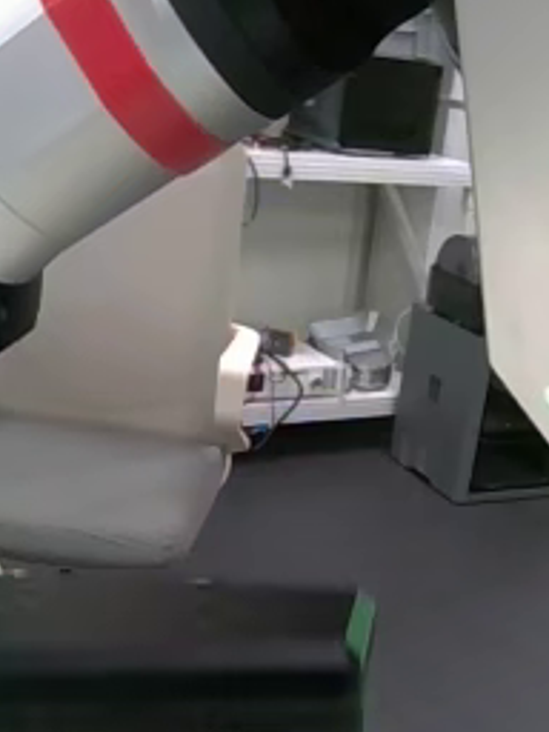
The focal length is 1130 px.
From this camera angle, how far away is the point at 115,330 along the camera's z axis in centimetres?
184.9

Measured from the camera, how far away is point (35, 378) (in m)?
1.916

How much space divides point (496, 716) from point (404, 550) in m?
0.810

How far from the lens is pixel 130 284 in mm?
1823

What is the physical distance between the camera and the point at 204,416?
184.8 cm

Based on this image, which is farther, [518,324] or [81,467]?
[81,467]

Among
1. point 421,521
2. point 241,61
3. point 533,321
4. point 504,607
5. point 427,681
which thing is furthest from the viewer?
point 421,521

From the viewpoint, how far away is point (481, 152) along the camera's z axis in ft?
0.751

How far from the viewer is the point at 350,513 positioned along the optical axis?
10.847ft

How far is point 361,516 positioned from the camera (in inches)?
129.53

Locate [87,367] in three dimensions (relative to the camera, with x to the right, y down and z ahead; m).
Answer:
(-0.305, 0.008, 1.880)

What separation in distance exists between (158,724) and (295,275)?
3749mm

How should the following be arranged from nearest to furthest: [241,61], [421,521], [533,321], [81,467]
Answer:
[533,321]
[241,61]
[81,467]
[421,521]

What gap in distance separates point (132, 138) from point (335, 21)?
0.074 metres

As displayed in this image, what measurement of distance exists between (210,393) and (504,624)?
124.6 centimetres

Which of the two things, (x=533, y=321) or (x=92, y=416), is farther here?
(x=92, y=416)

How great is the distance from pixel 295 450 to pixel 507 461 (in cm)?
69.9

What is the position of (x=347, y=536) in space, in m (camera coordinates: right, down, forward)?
(0.205, 0.480, 3.124)

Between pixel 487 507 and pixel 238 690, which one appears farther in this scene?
pixel 487 507

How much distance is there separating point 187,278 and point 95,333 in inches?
7.26

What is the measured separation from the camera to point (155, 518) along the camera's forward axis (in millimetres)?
1712

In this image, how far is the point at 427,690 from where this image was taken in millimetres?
2377

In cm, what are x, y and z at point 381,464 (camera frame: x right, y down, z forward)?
(35.6, 33.3, 372.6)
